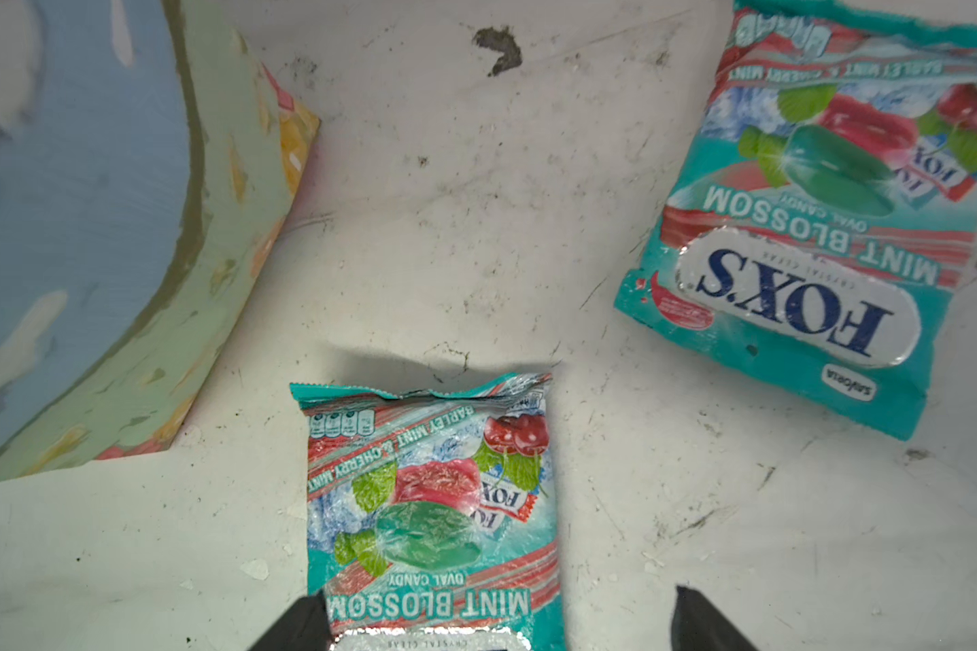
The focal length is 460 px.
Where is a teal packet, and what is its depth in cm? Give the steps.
Pixel: (807, 255)
Endpoints: (759, 378), (903, 17)
Apparent size = √((903 − 759)² + (378 − 17)²) = 389 px
Real size ≈ 16.5 cm
Distance from the camera = focal length × real size / apparent size = 460 × 16.5 / 389 = 19.5 cm
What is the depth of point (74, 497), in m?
0.29
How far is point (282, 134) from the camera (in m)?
0.22
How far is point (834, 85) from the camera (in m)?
0.20
